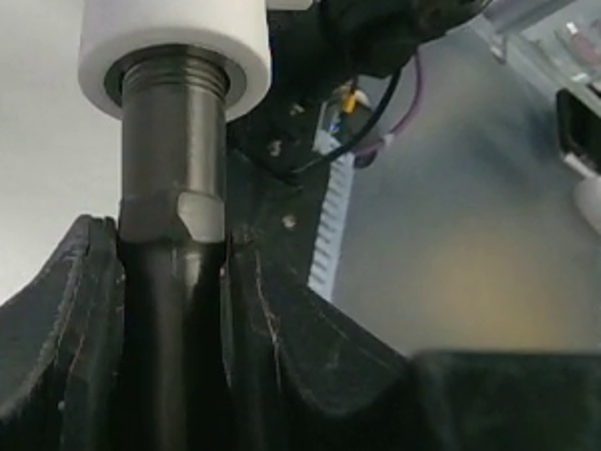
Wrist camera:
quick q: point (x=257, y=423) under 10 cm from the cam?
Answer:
yes
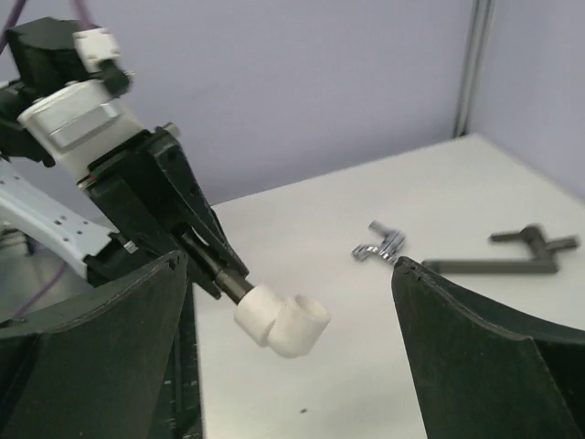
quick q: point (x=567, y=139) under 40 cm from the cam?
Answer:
no
